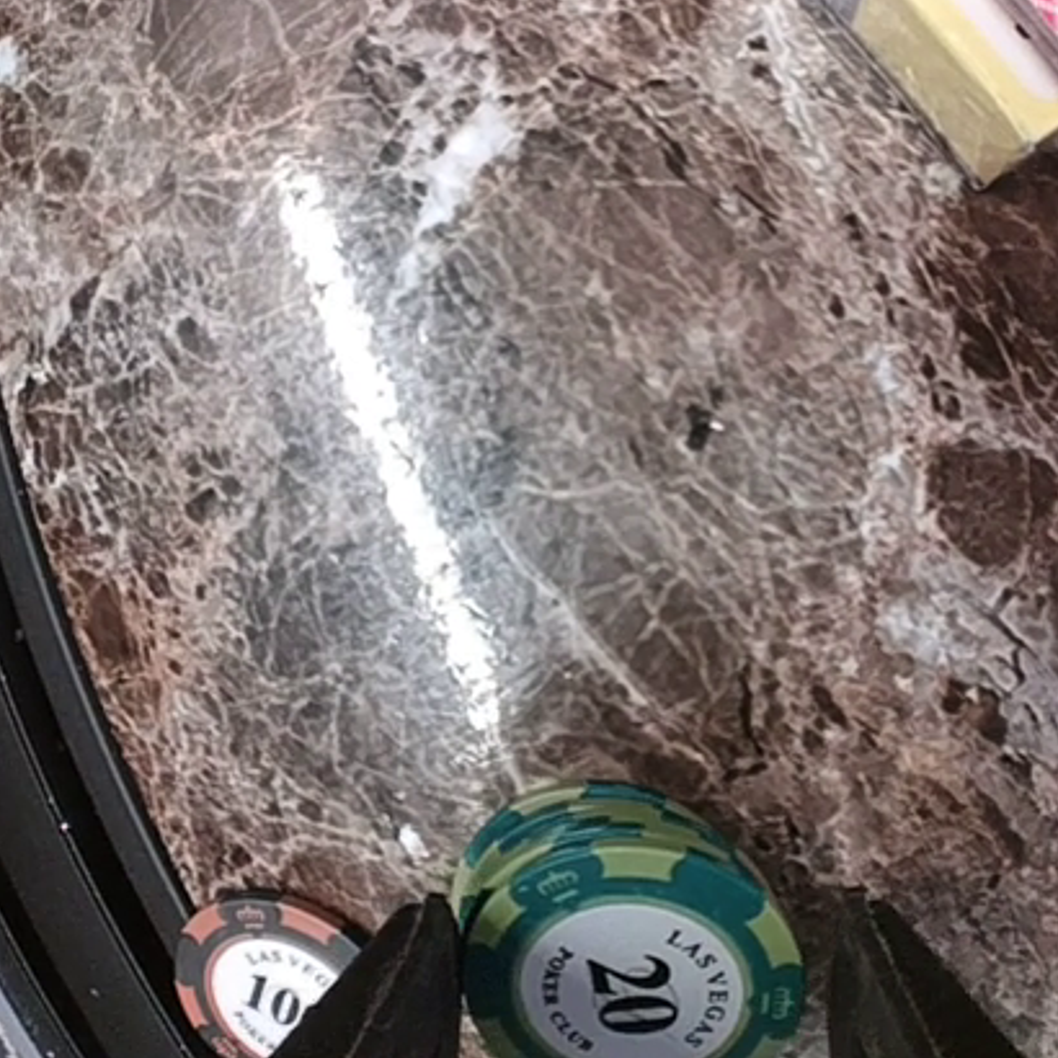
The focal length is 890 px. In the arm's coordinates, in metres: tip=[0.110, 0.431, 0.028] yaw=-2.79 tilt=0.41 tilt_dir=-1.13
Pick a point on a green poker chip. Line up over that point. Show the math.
Green poker chip: pixel (633, 966)
Where the gripper would land: (645, 945)
Gap right in the picture ~ 0.000 m
Gap up in the picture ~ 0.002 m
Picture right, in the arm's axes = (cos(yaw), sin(yaw)) = (cos(-2.79), sin(-2.79)) = (-0.939, -0.344)
Picture up, in the arm's axes = (-sin(yaw), cos(yaw)) = (0.344, -0.939)
Move = gap right * picture right + gap up * picture up = 0.000 * (-0.939, -0.344) + 0.002 * (0.344, -0.939) = (0.001, -0.002) m
Goal = tip + move = (0.110, 0.431) + (0.001, -0.002) = (0.111, 0.429) m
Length of the move = sqrt(0.001**2 + (-0.002)**2) = 0.002 m
Lined up before the move (within 0.02 m)? 0.002 < 0.02, so yes
